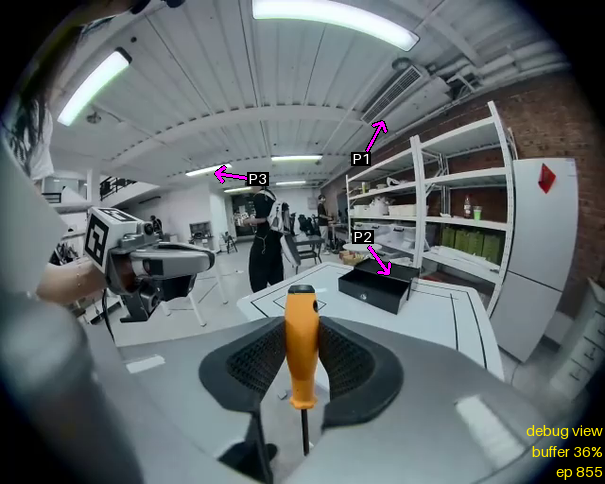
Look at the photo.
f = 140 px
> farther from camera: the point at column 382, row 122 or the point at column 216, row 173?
The point at column 216, row 173.
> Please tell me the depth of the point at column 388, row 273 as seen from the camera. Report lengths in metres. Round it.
0.5 meters.
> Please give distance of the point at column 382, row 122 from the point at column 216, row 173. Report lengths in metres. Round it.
4.9 meters.
